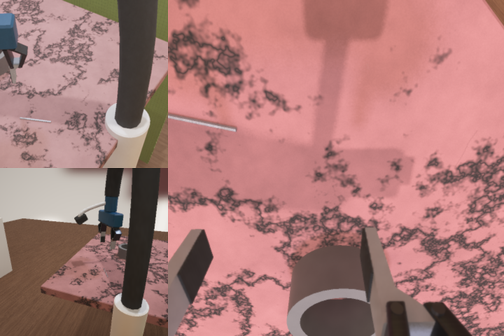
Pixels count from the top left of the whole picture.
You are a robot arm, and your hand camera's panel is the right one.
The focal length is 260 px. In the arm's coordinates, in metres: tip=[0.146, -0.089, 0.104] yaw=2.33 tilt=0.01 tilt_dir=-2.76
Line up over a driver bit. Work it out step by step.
Driver bit: at (188, 120)
Going straight down, the gripper lands at: (297, 165)
Gap right in the image ≈ -0.077 m
Gap up in the image ≈ 0.041 m
Image right, in the arm's axes = (cos(yaw), sin(yaw)) = (cos(2.33), sin(2.33)) = (-0.688, 0.725)
Image up, in the arm's axes = (-sin(yaw), cos(yaw)) = (-0.725, -0.688)
Move = gap right · image right + gap up · image up = -0.077 · (-0.688, 0.725) + 0.041 · (-0.725, -0.688) = (0.023, -0.084) m
Goal = tip + move = (0.146, -0.089) + (0.023, -0.084) = (0.169, -0.173) m
Length of the move = √(0.023² + (-0.084)²) = 0.087 m
Lined up before the move (within 0.02 m)? 0.087 ≥ 0.02, so no
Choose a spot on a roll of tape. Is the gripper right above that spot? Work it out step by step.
Roll of tape: at (327, 283)
Going straight down, the gripper lands at: (297, 165)
Gap right in the image ≈ 0.023 m
Gap up in the image ≈ -0.092 m
Image right, in the arm's axes = (cos(yaw), sin(yaw)) = (cos(2.33), sin(2.33)) = (-0.688, 0.725)
Image up, in the arm's axes = (-sin(yaw), cos(yaw)) = (-0.725, -0.688)
Move = gap right · image right + gap up · image up = 0.023 · (-0.688, 0.725) + (-0.092) · (-0.725, -0.688) = (0.051, 0.080) m
Goal = tip + move = (0.146, -0.089) + (0.051, 0.080) = (0.197, -0.009) m
Length of the move = √(0.051² + 0.080²) = 0.095 m
Lined up (within 0.02 m)? 0.095 ≥ 0.02, so no
